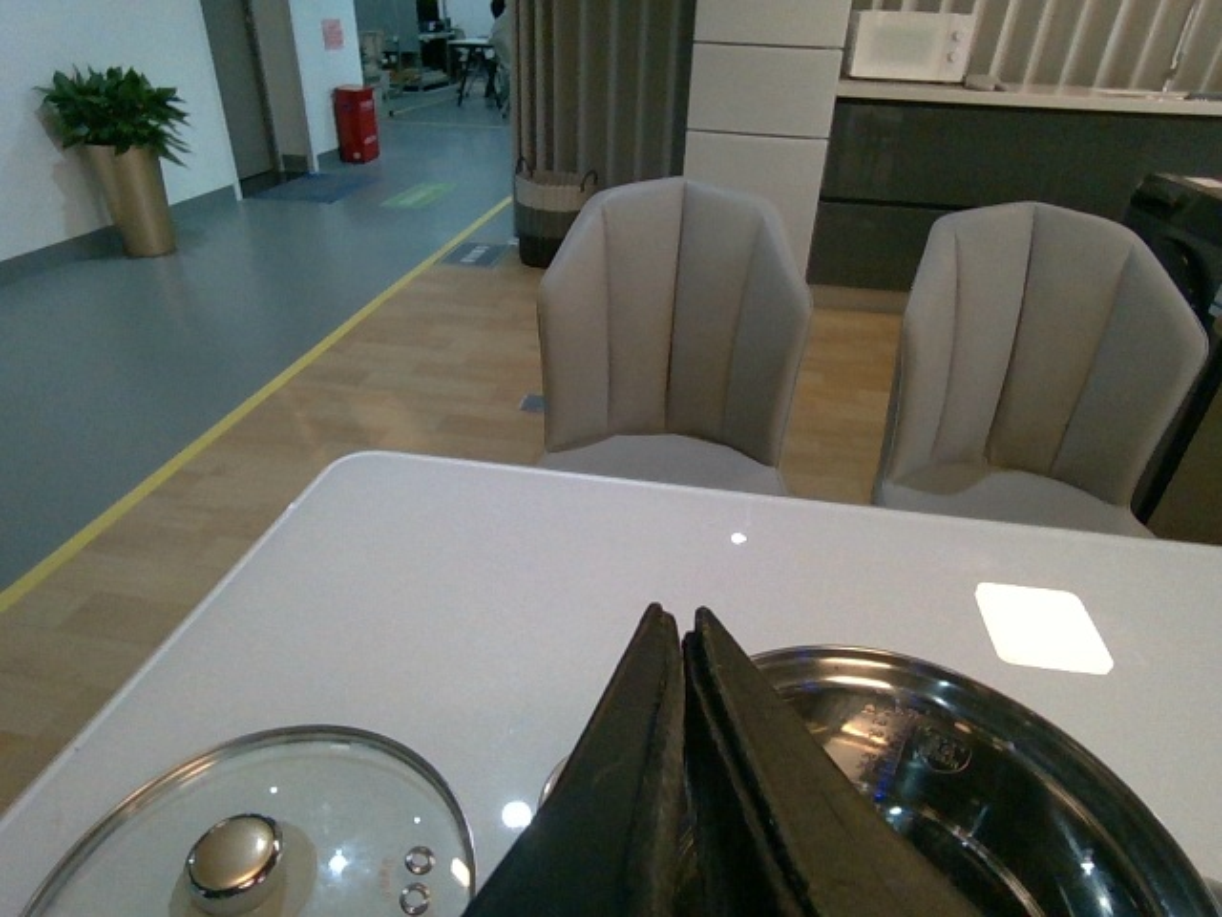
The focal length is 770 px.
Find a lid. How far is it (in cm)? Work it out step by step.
Position in the image: (302, 820)
Edges: (102, 821), (464, 821)
Size in the image = 464 − 102 = 362 px
True size ≈ 21.9 cm
Distance from the camera = focal length × true size ÷ size in the image = 770 × 21.9 ÷ 362 = 46.6 cm
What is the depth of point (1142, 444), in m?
1.280
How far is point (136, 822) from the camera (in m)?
0.465
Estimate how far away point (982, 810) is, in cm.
37.6
